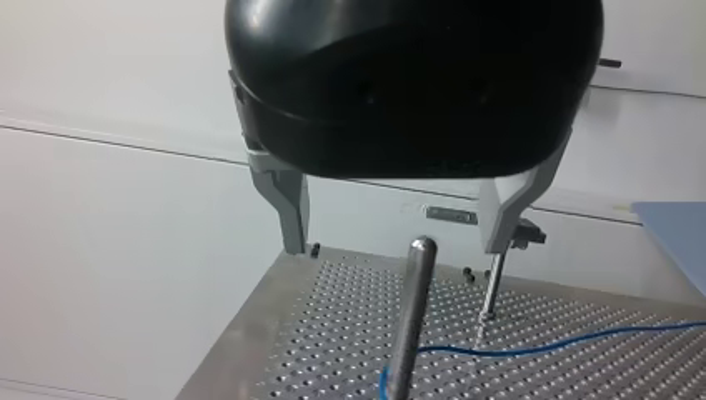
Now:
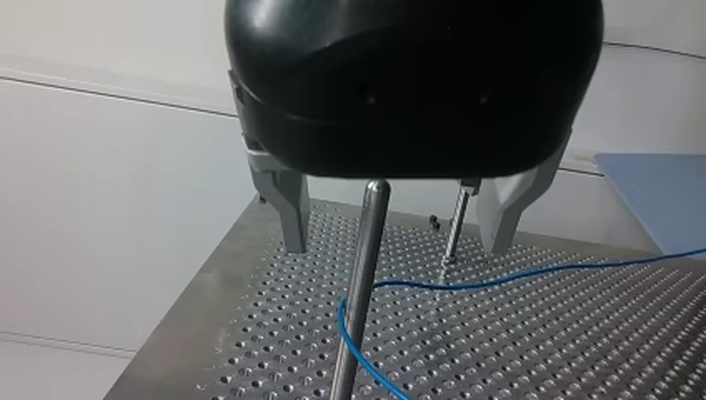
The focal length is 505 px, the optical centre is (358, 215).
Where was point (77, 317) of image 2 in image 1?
[102, 368]
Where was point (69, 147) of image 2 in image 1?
[102, 198]
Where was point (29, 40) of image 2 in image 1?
[68, 96]
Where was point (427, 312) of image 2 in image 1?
[467, 375]
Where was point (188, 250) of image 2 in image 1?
[215, 301]
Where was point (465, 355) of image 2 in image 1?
out of view
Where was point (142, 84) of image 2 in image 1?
[175, 136]
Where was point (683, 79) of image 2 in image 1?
out of view
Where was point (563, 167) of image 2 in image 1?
[598, 215]
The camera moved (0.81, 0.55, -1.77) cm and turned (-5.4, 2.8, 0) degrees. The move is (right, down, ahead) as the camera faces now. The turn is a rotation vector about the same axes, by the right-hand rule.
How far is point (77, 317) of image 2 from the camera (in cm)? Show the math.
Same point in image 1: (102, 368)
Lens distortion: small
Without the rotation = (102, 368) rotated by (5.4, -2.8, 0) degrees = (77, 321)
Shift in y = 321 - 317 = 4 px, too small to triangulate
Depth ~ 132.1 cm
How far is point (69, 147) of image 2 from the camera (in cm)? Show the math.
Same point in image 1: (102, 198)
Lens distortion: small
Without the rotation = (102, 198) rotated by (5.4, -2.8, 0) degrees = (68, 149)
Shift in y = 149 - 147 = 2 px, too small to triangulate
Depth ~ 116.8 cm
